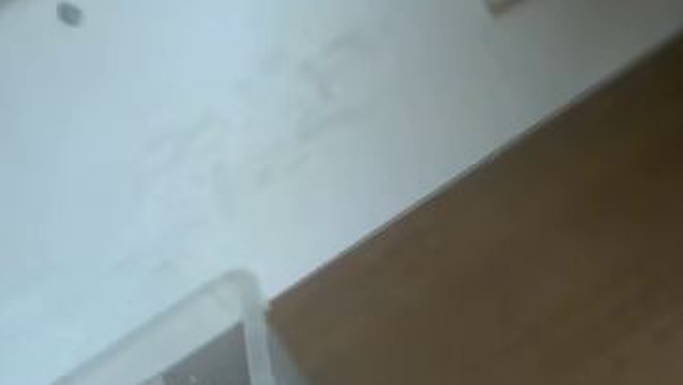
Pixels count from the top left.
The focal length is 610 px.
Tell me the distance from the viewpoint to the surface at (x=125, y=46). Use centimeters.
55.2 cm.
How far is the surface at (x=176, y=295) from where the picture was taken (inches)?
24.8 in.
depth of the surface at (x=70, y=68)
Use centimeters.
54.7 cm.
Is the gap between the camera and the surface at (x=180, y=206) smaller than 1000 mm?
Yes.
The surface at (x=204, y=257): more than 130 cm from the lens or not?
No.
